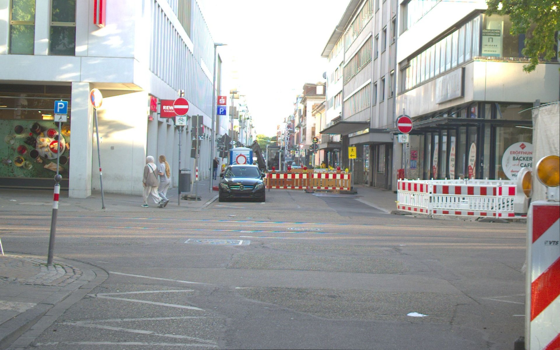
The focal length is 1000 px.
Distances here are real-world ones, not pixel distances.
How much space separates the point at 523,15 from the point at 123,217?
1304 centimetres

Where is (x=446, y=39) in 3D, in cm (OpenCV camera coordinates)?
(691, -540, 4104)

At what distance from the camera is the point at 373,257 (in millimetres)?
16535

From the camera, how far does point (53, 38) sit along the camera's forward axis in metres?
32.9

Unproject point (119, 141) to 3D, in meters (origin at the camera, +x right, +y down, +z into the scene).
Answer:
(-5.79, -1.09, 36.43)

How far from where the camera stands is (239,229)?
22.5 metres

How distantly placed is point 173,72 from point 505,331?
114 ft

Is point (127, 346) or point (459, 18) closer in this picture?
point (127, 346)

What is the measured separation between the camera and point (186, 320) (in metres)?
9.62

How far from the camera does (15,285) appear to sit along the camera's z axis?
11.3m

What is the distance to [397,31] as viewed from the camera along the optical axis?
5696cm

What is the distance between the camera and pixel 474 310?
10.9 m

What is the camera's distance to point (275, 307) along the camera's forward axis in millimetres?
10633

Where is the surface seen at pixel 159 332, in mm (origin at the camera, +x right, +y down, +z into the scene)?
(-1063, 1425, 8928)

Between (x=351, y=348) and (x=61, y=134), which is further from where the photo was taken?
(x=61, y=134)

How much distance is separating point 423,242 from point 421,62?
2885cm

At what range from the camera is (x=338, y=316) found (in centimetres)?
1015

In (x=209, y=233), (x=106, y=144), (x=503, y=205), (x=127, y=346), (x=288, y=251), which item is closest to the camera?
(x=127, y=346)

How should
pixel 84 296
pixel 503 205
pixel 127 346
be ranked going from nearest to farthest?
pixel 127 346 < pixel 84 296 < pixel 503 205

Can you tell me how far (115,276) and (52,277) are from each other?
982 millimetres

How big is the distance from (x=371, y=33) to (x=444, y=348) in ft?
220

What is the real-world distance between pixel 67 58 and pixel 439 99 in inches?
634

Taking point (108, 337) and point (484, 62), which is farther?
point (484, 62)
